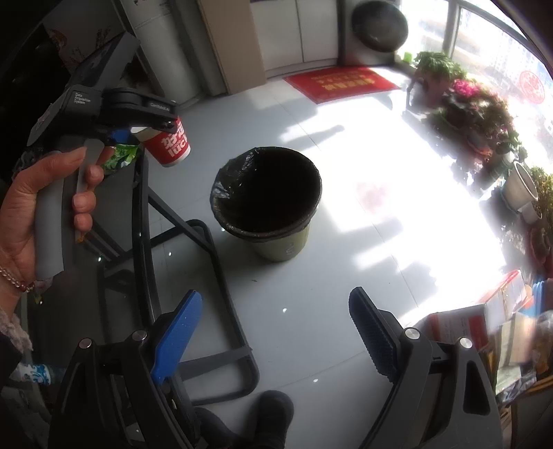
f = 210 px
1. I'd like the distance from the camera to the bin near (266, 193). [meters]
0.666
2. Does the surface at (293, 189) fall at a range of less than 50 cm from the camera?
no
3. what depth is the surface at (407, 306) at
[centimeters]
59.6
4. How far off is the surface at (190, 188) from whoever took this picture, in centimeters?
92.5
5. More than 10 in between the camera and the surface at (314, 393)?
yes
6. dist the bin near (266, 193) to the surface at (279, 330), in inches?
17.2
